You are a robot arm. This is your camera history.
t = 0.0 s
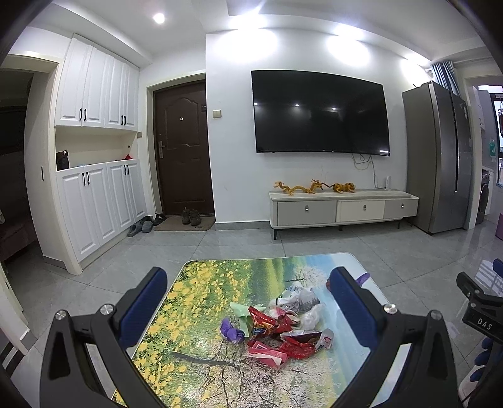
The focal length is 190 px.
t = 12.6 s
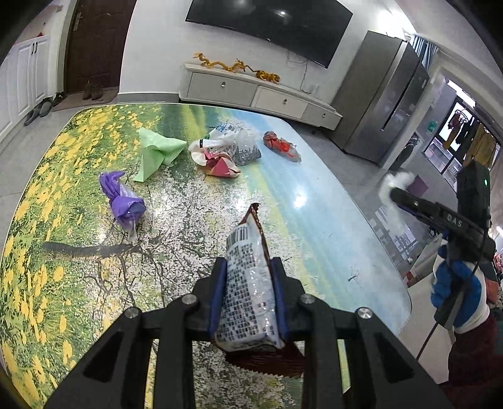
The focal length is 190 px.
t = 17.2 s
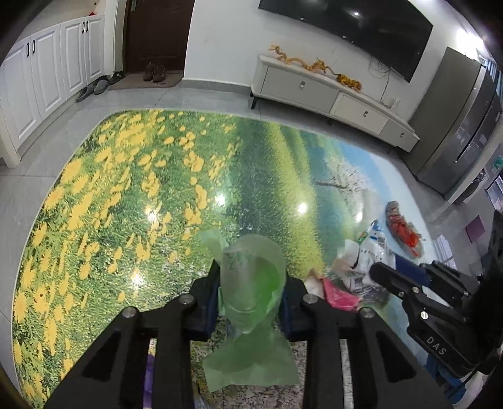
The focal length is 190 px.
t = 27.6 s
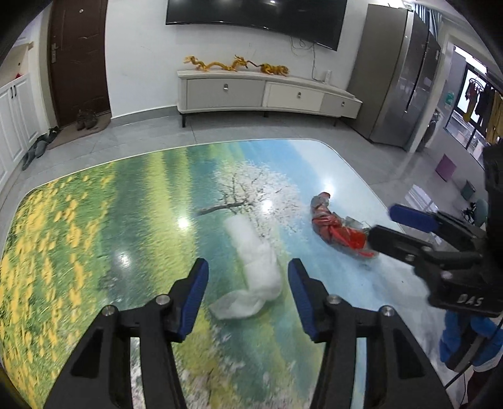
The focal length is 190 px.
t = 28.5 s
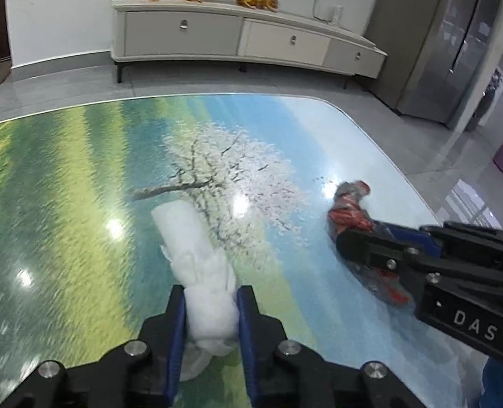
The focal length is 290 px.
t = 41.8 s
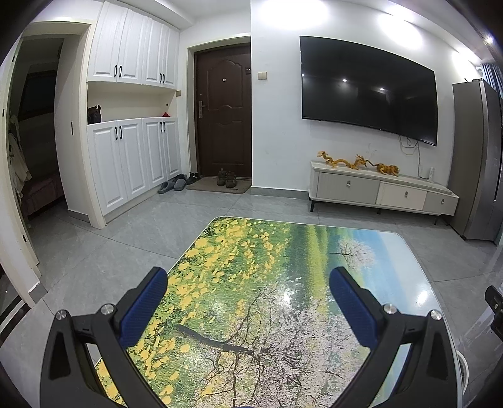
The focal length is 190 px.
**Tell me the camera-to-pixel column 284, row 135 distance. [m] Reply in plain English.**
Around 1.75 metres.

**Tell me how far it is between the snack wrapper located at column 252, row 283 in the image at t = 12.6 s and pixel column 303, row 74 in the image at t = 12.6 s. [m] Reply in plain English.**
Estimated: 2.32 metres.

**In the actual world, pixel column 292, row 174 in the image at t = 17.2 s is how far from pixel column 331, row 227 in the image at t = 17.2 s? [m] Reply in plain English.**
Around 0.08 metres, point to point.

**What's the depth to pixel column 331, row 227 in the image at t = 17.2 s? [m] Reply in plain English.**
0.19 metres from the camera.

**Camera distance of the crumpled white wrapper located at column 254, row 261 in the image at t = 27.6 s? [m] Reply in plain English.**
0.14 metres.

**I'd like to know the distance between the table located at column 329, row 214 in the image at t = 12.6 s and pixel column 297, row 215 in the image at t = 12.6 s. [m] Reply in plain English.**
About 0.07 metres, straight-line.

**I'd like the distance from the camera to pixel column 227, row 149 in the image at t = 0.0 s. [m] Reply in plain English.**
It's about 1.90 metres away.

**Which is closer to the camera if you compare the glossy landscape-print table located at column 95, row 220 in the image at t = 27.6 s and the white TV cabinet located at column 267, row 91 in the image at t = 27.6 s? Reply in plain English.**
Going with the glossy landscape-print table.

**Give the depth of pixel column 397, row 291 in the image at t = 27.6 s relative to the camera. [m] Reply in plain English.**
0.15 metres or so.

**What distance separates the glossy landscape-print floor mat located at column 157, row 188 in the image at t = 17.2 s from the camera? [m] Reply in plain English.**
Maybe 0.17 metres.

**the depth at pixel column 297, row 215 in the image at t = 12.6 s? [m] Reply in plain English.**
It's roughly 0.27 metres from the lens.

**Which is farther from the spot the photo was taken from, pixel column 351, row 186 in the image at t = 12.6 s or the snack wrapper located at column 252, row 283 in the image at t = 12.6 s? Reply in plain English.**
That would be pixel column 351, row 186 in the image at t = 12.6 s.

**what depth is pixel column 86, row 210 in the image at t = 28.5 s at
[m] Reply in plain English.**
Looks like 0.15 metres.

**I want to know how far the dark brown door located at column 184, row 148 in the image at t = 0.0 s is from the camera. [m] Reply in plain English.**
About 2.52 metres from the camera.

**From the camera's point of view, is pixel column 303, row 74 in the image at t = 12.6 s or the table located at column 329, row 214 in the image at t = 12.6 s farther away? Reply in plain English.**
That would be pixel column 303, row 74 in the image at t = 12.6 s.

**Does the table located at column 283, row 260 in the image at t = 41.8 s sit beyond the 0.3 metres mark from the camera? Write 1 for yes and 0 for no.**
1

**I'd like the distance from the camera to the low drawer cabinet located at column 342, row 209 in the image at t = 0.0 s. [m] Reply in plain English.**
It's 1.73 metres away.

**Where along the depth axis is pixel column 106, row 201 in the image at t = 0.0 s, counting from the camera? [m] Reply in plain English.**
Maybe 1.69 metres.

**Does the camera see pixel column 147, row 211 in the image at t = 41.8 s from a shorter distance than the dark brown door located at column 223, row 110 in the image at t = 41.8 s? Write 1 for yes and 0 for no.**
1

